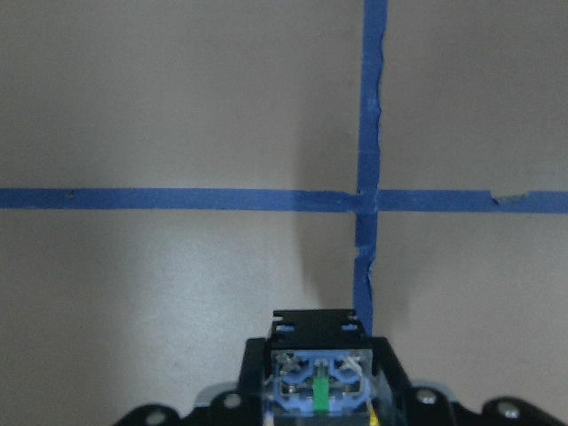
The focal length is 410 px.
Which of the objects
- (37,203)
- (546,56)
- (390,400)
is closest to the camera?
(390,400)

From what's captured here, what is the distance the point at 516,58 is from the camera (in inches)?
6.79

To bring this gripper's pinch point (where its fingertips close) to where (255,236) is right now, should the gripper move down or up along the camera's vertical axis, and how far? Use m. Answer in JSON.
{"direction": "up", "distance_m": 0.047}

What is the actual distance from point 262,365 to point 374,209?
86 mm

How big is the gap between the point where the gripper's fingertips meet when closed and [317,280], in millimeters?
42

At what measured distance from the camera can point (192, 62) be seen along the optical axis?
0.181 meters

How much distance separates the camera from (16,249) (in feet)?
0.658

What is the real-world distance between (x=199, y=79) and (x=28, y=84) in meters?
0.079

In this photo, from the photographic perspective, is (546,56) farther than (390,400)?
Yes

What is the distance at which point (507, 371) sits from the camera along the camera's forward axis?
0.194 m

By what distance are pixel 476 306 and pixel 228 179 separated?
0.128 meters

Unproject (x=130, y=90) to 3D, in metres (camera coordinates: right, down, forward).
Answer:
(-0.069, -0.056, 0.185)

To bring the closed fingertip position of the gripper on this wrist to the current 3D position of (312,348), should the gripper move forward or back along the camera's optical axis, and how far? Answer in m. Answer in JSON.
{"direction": "back", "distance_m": 0.026}

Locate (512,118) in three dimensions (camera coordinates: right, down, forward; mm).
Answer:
(98, -41, 176)

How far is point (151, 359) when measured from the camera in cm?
20.5

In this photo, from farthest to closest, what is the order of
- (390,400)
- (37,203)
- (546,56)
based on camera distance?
(37,203) > (546,56) > (390,400)

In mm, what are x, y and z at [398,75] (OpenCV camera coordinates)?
(49, -59, 177)

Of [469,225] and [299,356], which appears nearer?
[299,356]

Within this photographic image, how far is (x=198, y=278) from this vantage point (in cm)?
19.7

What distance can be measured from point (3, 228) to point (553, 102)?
0.847ft

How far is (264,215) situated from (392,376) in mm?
91

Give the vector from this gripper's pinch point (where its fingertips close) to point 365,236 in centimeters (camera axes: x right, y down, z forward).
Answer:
(2.4, -4.8, 2.8)

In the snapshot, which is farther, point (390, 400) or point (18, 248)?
point (18, 248)

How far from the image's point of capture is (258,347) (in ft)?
0.484

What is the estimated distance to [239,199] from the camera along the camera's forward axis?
7.45 inches

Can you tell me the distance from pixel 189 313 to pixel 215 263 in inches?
1.14

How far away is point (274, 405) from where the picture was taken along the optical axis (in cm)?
13.6
